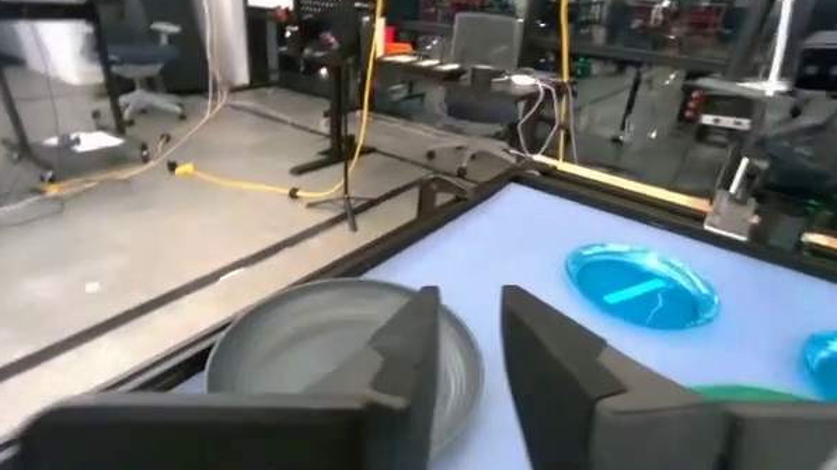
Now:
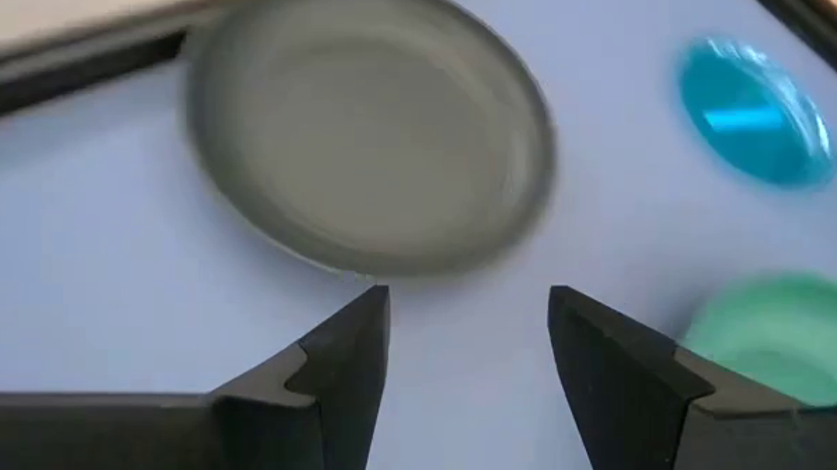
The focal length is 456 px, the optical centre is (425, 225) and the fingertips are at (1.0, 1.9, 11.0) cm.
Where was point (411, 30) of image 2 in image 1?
[354, 306]
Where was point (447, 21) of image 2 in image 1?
[377, 293]
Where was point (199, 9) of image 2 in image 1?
[221, 330]
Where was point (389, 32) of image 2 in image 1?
[340, 312]
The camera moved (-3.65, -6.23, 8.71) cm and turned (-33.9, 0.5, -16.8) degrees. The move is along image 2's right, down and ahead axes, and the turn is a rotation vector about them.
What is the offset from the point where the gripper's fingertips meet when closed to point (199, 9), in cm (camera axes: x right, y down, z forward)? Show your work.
Same point in image 1: (221, 330)
Lens distortion: small, but the shift is too small to rely on once the turn is undone
Estimated depth: about 24.6 cm
Right of the camera: about -12.4 cm
Down from the camera: about -11.8 cm
Offset = (right, down, depth) - fingertips = (-12.4, -11.8, 24.6) - (1.0, 1.9, 11.0) = (-13.4, -13.7, 13.6) cm
Would closing now pinch that exact spot? no
